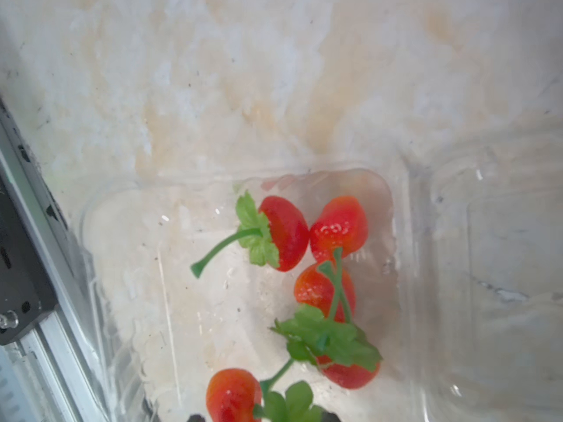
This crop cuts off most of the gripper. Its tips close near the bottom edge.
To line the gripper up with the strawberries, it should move 0.007 m right and 0.042 m up.
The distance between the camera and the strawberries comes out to 0.113 m.
